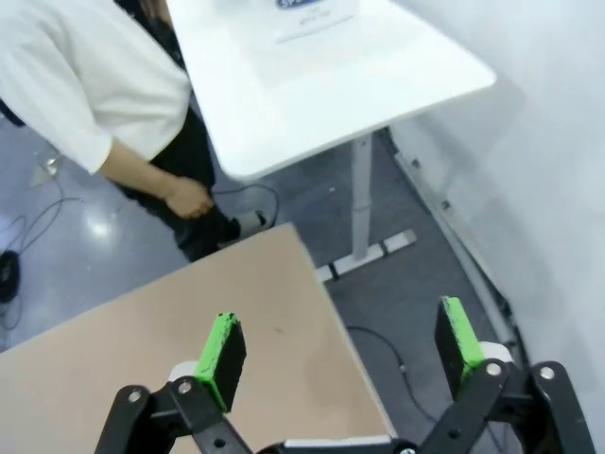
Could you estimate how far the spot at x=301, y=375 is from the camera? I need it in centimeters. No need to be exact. 36 cm
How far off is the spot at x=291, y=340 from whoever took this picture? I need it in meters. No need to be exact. 0.38 m
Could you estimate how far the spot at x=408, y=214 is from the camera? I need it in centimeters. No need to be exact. 156 cm
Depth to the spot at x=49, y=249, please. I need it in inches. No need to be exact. 64 in
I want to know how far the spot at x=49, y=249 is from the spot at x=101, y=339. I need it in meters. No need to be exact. 1.75 m
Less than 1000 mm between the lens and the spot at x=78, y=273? No
